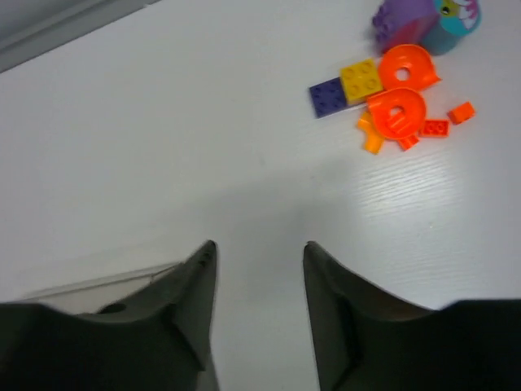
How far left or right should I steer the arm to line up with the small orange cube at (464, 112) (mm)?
Roughly 186 mm right.
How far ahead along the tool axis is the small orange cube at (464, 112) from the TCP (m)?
Close to 0.168 m.
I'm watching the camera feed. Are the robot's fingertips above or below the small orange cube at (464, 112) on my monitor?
The robot's fingertips appear below the small orange cube at (464, 112) in the picture.
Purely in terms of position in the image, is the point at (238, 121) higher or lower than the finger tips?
The point at (238, 121) is higher in the image.
